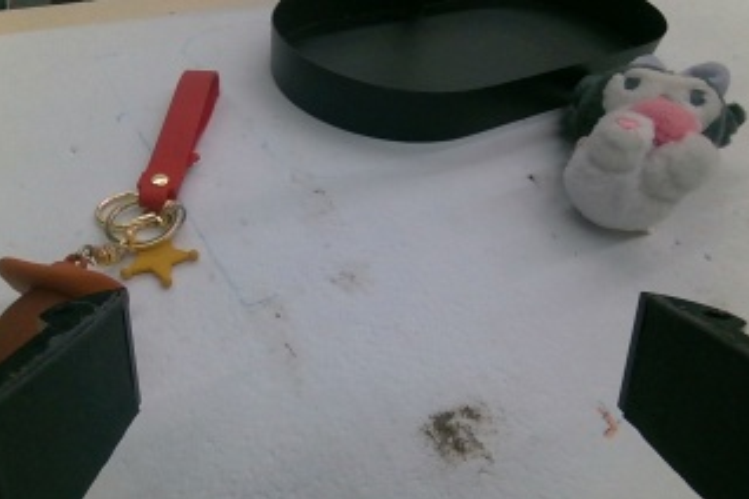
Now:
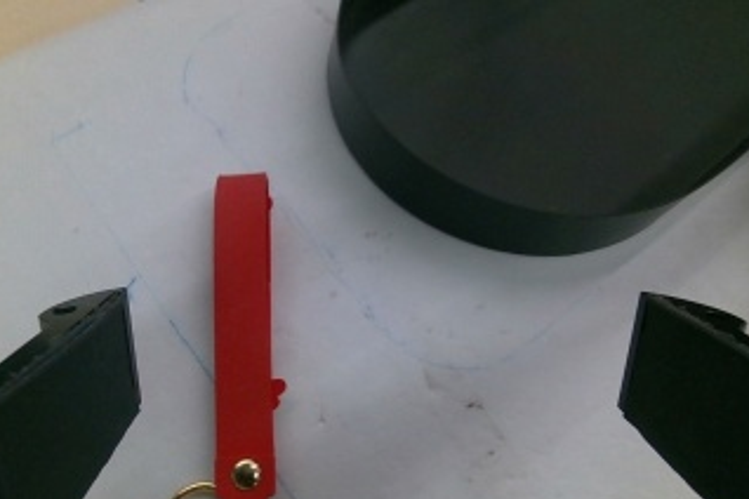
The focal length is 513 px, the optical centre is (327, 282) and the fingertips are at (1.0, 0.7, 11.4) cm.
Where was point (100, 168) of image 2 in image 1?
[120, 71]
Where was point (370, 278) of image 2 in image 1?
[270, 133]
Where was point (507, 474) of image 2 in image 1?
[331, 222]
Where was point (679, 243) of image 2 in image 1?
[482, 148]
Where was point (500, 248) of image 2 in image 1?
[362, 132]
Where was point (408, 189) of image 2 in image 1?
[308, 96]
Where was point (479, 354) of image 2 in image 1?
[330, 172]
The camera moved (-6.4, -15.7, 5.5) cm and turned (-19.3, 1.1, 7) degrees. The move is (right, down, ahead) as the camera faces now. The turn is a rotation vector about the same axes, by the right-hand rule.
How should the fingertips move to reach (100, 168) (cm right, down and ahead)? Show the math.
Match in image 1: (120, 71)
Lens distortion: small
With the camera's turn undone = (120, 71) rotated by (19.3, -1.1, -7) degrees = (18, -140)
Shift in y = -140 − 168 = -308 px
Pixels from centre = -140 − 282 = -422 px
Depth = (focal length × move down − pixels from centre × move ahead) / shift = (513 × (-15.7) − (-422) × 5.5) / (-308) = (-8054.1 − (-2321)) / (-308) = -5733.1 / (-308) = 18.6 cm
Right of the camera = (x − centre x) × depth / focal length = (100 − 327) × 18.6 / 513 = -8.2 cm
Down from the camera = (y − centre y) × depth / focal length = (168 − 282) × 18.6 / 513 = -4.1 cm
Offset = (right, down, depth) − fingertips = (-8.2, -4.1, 18.6) − (1.0, 0.7, 11.4) = (-9.2, -4.8, 7.2) cm
Is that point where the fingertips would close? no
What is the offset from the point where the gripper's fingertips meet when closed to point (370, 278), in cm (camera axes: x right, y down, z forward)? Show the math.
Match in image 1: (270, 133)
Lens distortion: small
With the camera's turn undone = (270, 133) rotated by (19.3, -1.1, -7) degrees = (216, -73)
Shift in y = -73 − 278 = -351 px
Pixels from centre = -73 − 282 = -355 px
Depth = (focal length × move down − pixels from centre × move ahead) / shift = (513 × (-15.7) − (-355) × 5.5) / (-351) = (-8054.1 − (-1952.5)) / (-351) = -6101.6 / (-351) = 17.4 cm
Right of the camera = (x − centre x) × depth / focal length = (370 − 327) × 17.4 / 513 = 1.5 cm
Down from the camera = (y − centre y) × depth / focal length = (278 − 282) × 17.4 / 513 = -0.1 cm
Offset = (right, down, depth) − fingertips = (1.5, -0.1, 17.4) − (1.0, 0.7, 11.4) = (0.5, -0.8, 6.0) cm
Is that point where the fingertips would close? no
